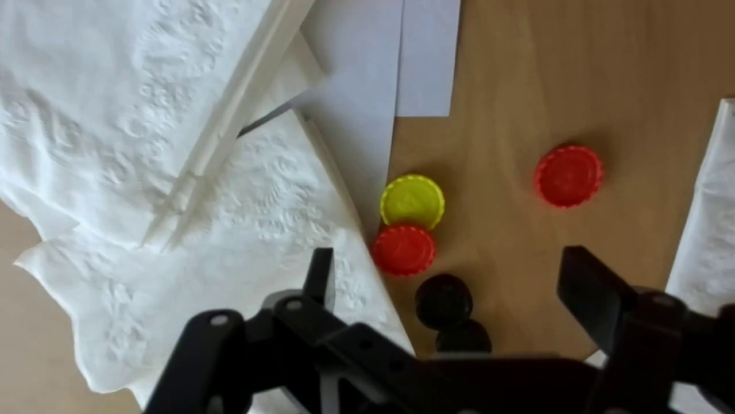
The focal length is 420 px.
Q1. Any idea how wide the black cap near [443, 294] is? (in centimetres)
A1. Just about 3.0 centimetres.

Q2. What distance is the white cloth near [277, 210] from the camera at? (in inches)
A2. 7.8 inches or so.

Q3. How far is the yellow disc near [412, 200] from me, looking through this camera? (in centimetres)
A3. That's 20.8 centimetres.

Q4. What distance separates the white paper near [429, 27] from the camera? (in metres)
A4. The depth is 0.183 metres.

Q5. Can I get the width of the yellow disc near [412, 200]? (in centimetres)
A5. I'd estimate 3.1 centimetres.

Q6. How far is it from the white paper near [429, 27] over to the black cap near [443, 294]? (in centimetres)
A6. About 13.1 centimetres apart.

